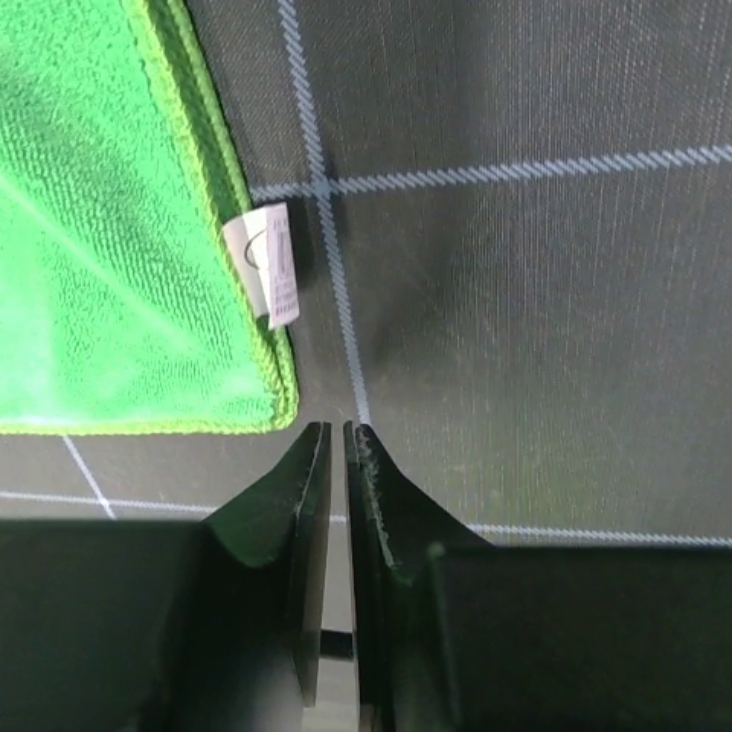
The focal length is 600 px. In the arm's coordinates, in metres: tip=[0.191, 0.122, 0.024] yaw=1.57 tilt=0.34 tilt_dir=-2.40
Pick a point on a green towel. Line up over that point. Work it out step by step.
Green towel: at (51, 183)
Spot straight below the gripper: (349, 400)
Offset right in the picture ≈ -0.068 m
Offset up in the picture ≈ 0.057 m
Picture right, in the arm's axes = (cos(yaw), sin(yaw)) = (cos(1.57), sin(1.57)) = (0.001, 1.000)
Picture up, in the arm's axes = (-sin(yaw), cos(yaw)) = (-1.000, 0.001)
Move = offset right × picture right + offset up × picture up = -0.068 × (0.001, 1.000) + 0.057 × (-1.000, 0.001) = (-0.057, -0.068) m
Goal = tip + move = (0.191, 0.122) + (-0.057, -0.068) = (0.134, 0.054) m
Length of the move = √((-0.057)² + (-0.068)²) = 0.089 m
Lined up to begin with (within 0.02 m)? 0.089 ≥ 0.02, so no
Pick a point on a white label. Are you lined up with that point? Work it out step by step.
White label: at (258, 235)
Spot straight below the gripper: (349, 400)
Offset right in the picture ≈ -0.019 m
Offset up in the picture ≈ 0.049 m
Picture right, in the arm's axes = (cos(yaw), sin(yaw)) = (cos(1.57), sin(1.57)) = (0.001, 1.000)
Picture up, in the arm's axes = (-sin(yaw), cos(yaw)) = (-1.000, 0.001)
Move = offset right × picture right + offset up × picture up = -0.019 × (0.001, 1.000) + 0.049 × (-1.000, 0.001) = (-0.049, -0.019) m
Goal = tip + move = (0.191, 0.122) + (-0.049, -0.019) = (0.142, 0.103) m
Length of the move = √((-0.049)² + (-0.019)²) = 0.053 m
Lined up (within 0.02 m)? 0.053 ≥ 0.02, so no
